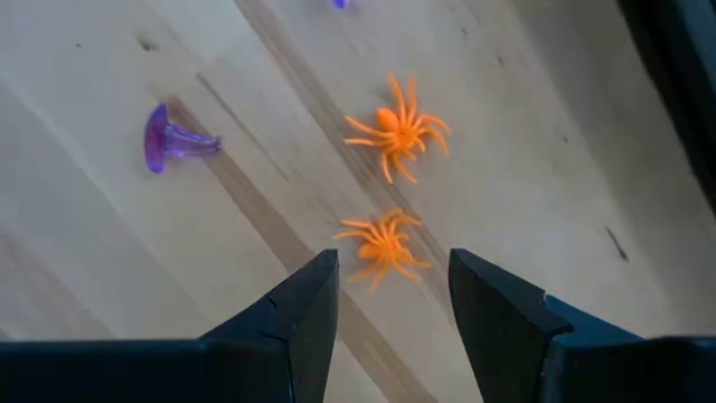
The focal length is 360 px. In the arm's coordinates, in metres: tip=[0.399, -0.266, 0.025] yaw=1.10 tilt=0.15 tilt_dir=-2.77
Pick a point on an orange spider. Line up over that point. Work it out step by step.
Orange spider: pixel (404, 127)
Going straight down, the gripper lands at: (402, 233)
Error right in the image ≈ 0.001 m
Error up in the image ≈ 0.038 m
Image right, in the arm's axes = (cos(yaw), sin(yaw)) = (cos(1.10), sin(1.10)) = (0.454, 0.891)
Image up, in the arm's axes = (-sin(yaw), cos(yaw)) = (-0.891, 0.454)
Move = error right × image right + error up × image up = 0.001 × (0.454, 0.891) + 0.038 × (-0.891, 0.454) = (-0.033, 0.018) m
Target = tip + move = (0.399, -0.266) + (-0.033, 0.018) = (0.366, -0.248) m
Distance to move = √((-0.033)² + 0.018²) = 0.038 m
Already lined up (within 0.02 m)? 0.038 ≥ 0.02, so no
